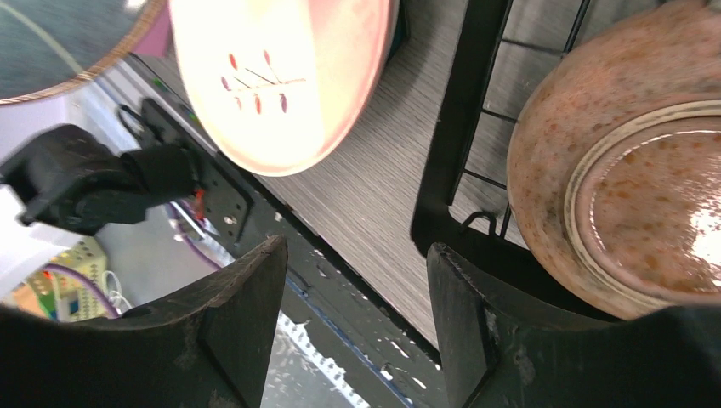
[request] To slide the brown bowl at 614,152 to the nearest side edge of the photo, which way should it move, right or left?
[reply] Right
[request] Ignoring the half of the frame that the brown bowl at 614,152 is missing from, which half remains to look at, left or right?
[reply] Right
